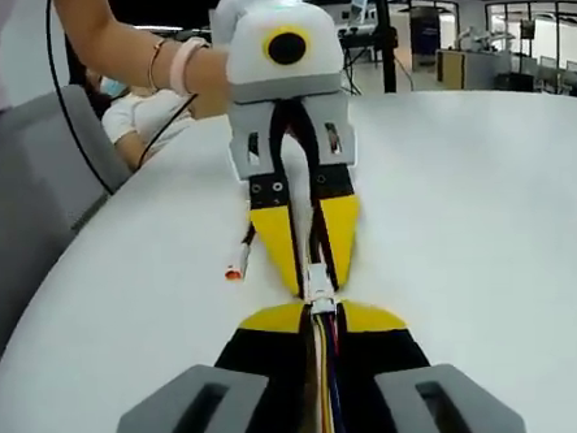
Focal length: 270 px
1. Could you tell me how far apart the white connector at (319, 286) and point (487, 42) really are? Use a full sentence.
From the white connector at (319, 286) to point (487, 42) it is 5732 mm.
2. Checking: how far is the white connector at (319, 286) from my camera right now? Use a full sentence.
The estimated depth of the white connector at (319, 286) from the camera is 132 mm.
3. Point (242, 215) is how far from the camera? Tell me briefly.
The photo places point (242, 215) at a depth of 216 mm.
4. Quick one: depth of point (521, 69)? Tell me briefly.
The distance from the camera to point (521, 69) is 3020 mm.
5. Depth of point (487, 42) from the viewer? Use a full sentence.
Relative to the camera, point (487, 42) sits at a depth of 3279 mm.
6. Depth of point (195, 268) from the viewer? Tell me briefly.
Along the camera's viewing axis, point (195, 268) is 172 mm out.
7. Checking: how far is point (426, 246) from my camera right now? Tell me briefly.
Along the camera's viewing axis, point (426, 246) is 152 mm out.
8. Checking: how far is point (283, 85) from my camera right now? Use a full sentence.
From the viewpoint of this photo, point (283, 85) is 159 mm away.
